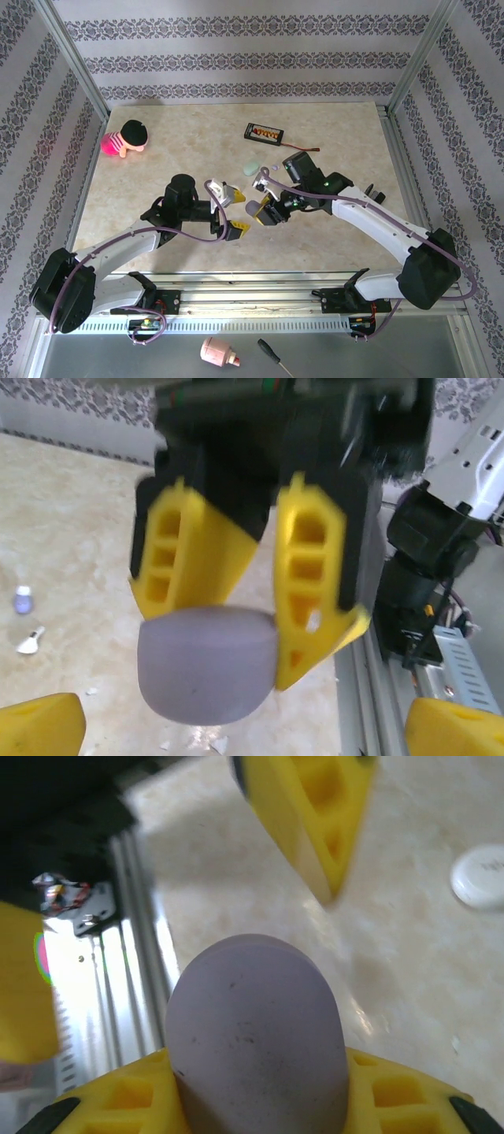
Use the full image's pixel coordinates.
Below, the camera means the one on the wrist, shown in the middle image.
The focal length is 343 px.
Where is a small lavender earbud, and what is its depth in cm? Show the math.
Location: (23, 600)
Edges: (23, 585), (23, 613)
Size in pixels = 613 - 585 = 28 px
Real size ≈ 2.7 cm
Distance = focal length × real size / size in pixels = 343 × 2.7 / 28 = 33.1 cm
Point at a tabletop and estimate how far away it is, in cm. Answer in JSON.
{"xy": [73, 508], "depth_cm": 47.8}
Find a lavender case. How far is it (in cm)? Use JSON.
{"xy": [209, 669], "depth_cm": 8.4}
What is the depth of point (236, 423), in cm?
10.7
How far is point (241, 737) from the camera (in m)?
0.280
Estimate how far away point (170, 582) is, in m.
0.121
